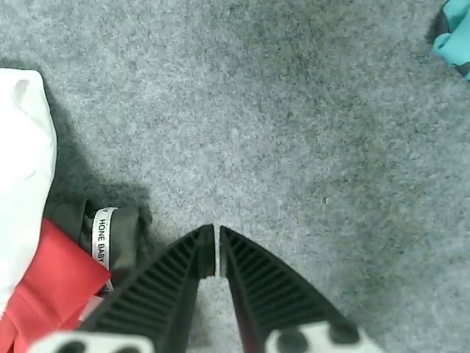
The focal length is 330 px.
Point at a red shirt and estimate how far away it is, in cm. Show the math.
Pixel: (51, 286)
Endpoints: (19, 283), (82, 310)
Size in the image = sqrt((82 - 19)^2 + (310 - 283)^2) = 69 px
Real size: about 3.3 cm
Depth = focal length * real size / size in the image = 330 * 3.3 / 69 = 15.8 cm
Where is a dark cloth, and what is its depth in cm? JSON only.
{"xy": [131, 228], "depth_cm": 19.1}
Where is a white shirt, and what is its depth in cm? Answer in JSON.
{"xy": [22, 168], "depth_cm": 17.8}
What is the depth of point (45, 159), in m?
0.182
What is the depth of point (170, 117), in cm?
19.6
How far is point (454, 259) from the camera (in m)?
0.239
